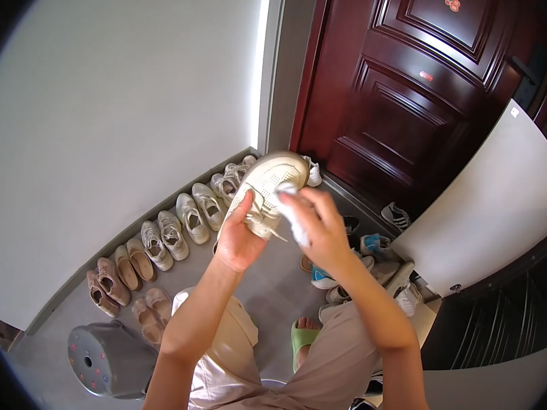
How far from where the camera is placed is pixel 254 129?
1.058m

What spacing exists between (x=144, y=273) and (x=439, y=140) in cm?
137.4

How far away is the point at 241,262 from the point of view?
1.049 feet

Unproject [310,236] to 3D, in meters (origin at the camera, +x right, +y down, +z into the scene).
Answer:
(0.052, 0.044, 0.288)

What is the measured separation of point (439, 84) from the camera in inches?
32.46

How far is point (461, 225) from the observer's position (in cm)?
46.2

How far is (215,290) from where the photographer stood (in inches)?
12.14

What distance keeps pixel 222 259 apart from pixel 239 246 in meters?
0.035

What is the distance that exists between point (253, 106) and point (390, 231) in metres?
0.959

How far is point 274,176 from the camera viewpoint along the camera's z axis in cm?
31.5

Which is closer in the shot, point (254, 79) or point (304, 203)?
point (304, 203)

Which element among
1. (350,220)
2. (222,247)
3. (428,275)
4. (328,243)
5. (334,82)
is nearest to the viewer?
(328,243)

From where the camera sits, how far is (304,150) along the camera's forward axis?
1182mm

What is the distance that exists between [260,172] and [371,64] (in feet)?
2.387

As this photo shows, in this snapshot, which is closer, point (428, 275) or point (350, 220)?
point (428, 275)

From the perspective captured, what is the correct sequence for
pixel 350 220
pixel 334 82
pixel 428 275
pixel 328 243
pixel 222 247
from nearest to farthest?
pixel 328 243, pixel 222 247, pixel 428 275, pixel 334 82, pixel 350 220

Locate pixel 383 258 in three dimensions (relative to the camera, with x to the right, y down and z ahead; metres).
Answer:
(0.522, 0.260, 0.882)

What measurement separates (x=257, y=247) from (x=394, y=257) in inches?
31.86

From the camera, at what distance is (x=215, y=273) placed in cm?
31.2

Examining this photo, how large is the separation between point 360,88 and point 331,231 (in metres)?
0.780

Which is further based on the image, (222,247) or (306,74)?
(306,74)

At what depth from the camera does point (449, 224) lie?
1.635 feet

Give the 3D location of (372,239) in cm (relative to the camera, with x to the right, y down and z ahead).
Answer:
(40.4, 14.2, 78.7)
